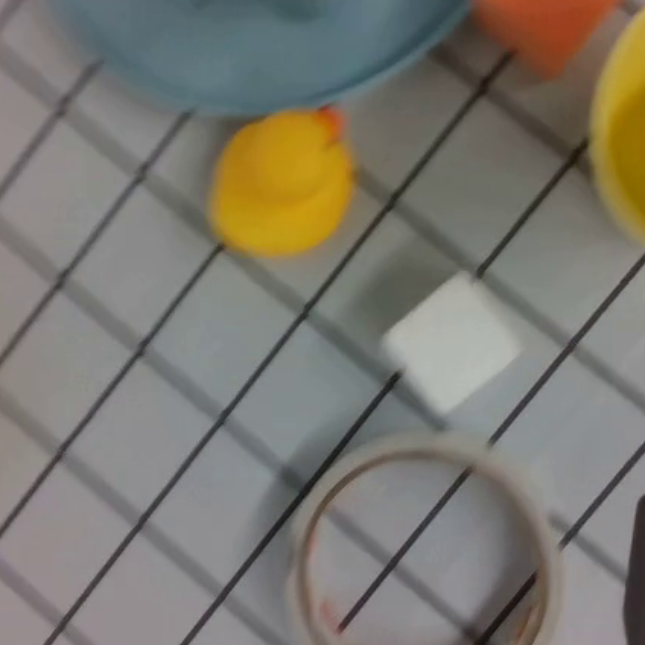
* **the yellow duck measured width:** 5 centimetres
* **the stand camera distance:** 34 centimetres
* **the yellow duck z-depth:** 31 centimetres
